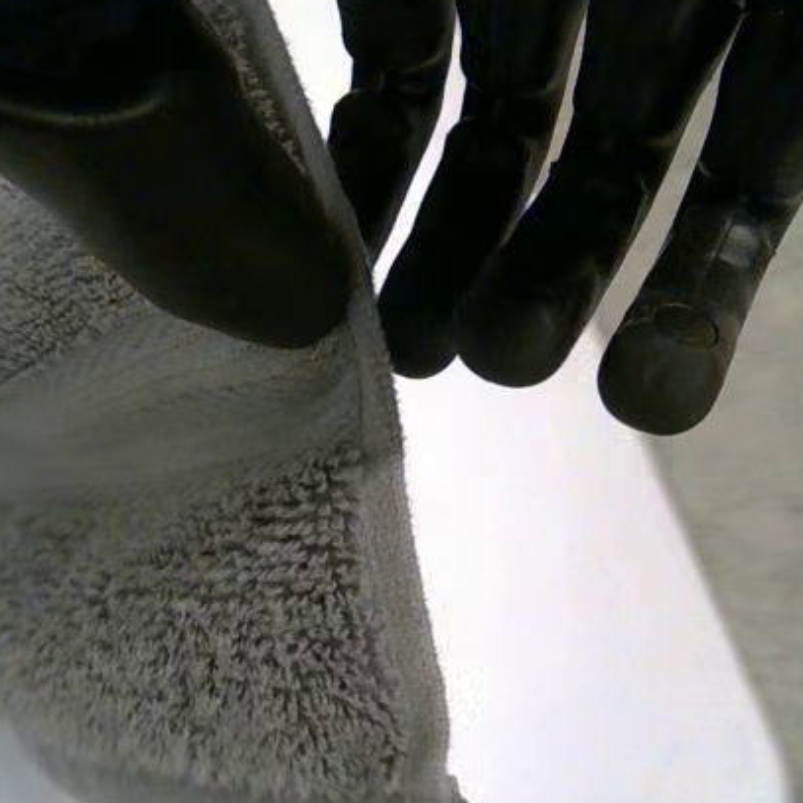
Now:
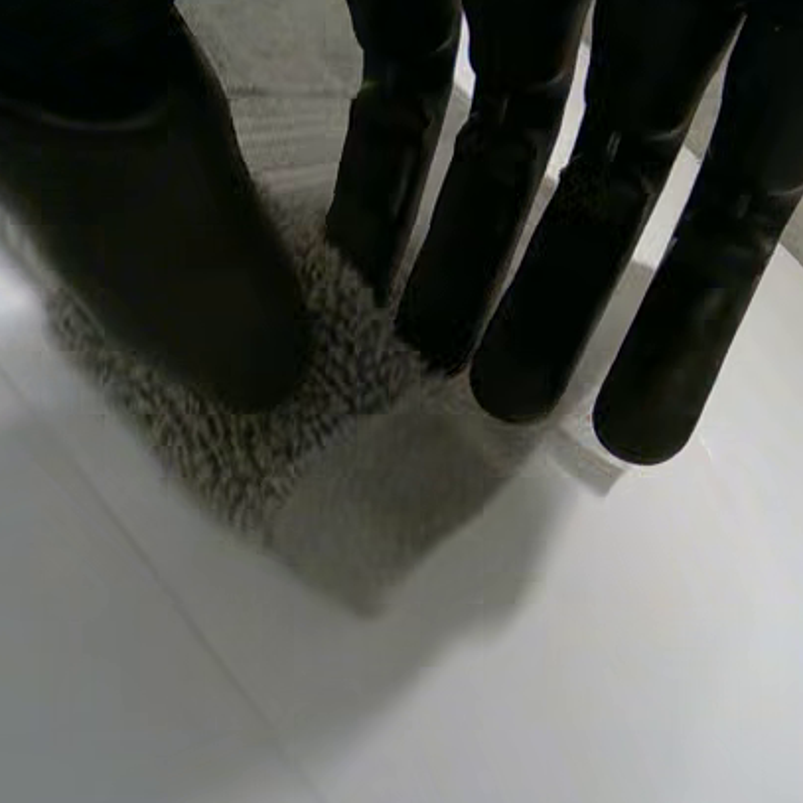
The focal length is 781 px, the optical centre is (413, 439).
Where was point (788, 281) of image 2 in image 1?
[639, 499]
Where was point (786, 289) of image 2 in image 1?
[632, 507]
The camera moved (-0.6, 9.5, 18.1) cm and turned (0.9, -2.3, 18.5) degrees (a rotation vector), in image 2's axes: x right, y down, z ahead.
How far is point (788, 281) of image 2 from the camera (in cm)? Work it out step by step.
Match in image 1: (639, 499)
Lens distortion: small
Without the rotation = (639, 499) rotated by (-0.9, 2.3, -18.5) degrees = (682, 431)
Parallax in y = 431 - 281 = 150 px
Pixels from centre = 431 - 439 = -8 px
Depth = (focal length × move down - pixels from centre × move ahead) / parallax = (781 × 9.5 - (-8) × 18.1) / 150 = (7419.5 - (-144.8)) / 150 = 7564.3 / 150 = 50.4 cm
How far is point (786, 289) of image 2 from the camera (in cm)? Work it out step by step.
Match in image 1: (632, 507)
Lens distortion: small
Without the rotation = (632, 507) rotated by (-0.9, 2.3, -18.5) degrees = (678, 441)
Parallax in y = 441 - 289 = 152 px
Pixels from centre = 441 - 439 = 2 px
Depth = (focal length × move down - pixels from centre × move ahead) / parallax = (781 × 9.5 - 2 × 18.1) / 152 = (7419.5 - 36.2) / 152 = 7383.3 / 152 = 48.6 cm
